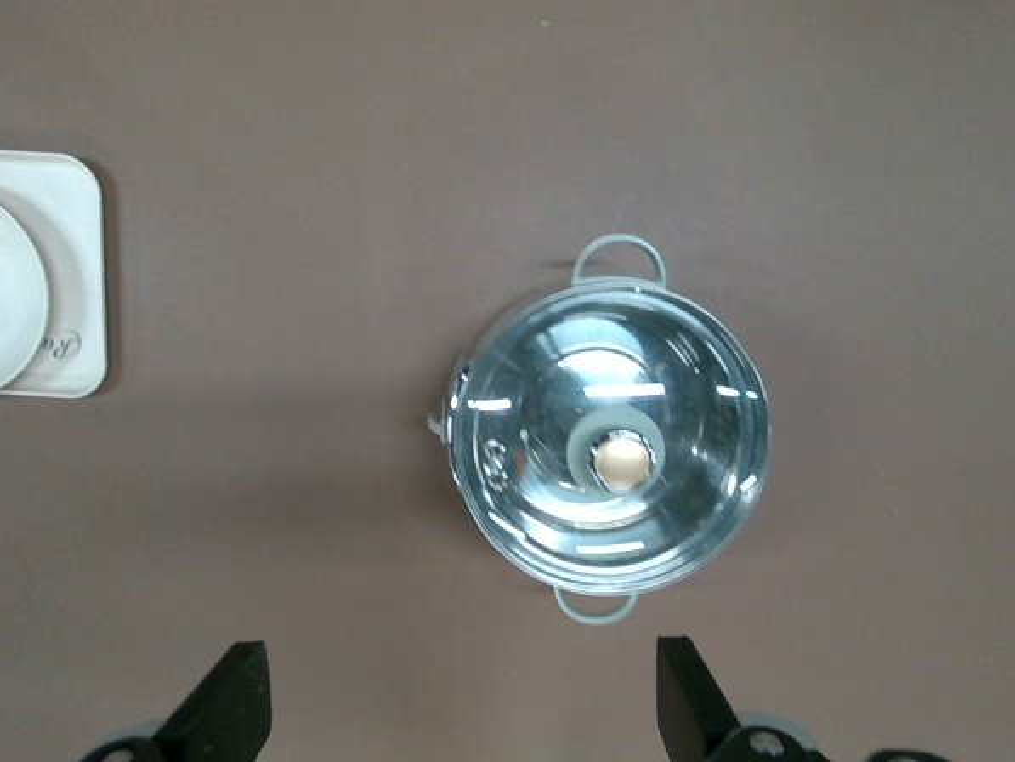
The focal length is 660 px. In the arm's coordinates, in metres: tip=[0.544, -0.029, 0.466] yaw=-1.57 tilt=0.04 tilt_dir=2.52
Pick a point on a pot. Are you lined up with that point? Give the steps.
Pot: at (602, 424)
Where the gripper would land: (500, 415)
Offset right in the picture ≈ 0.073 m
Offset up in the picture ≈ 0.006 m
Picture right, in the arm's axes = (cos(yaw), sin(yaw)) = (cos(-1.57), sin(-1.57)) = (0.001, -1.000)
Picture up, in the arm's axes = (-sin(yaw), cos(yaw)) = (1.000, 0.001)
Move = offset right × picture right + offset up × picture up = 0.073 × (0.001, -1.000) + 0.006 × (1.000, 0.001) = (0.006, -0.073) m
New position = tip + move = (0.544, -0.029) + (0.006, -0.073) = (0.550, -0.102) m
Length of the move = √(0.006² + (-0.073)²) = 0.073 m
Lined up (within 0.02 m)? 0.073 ≥ 0.02, so no
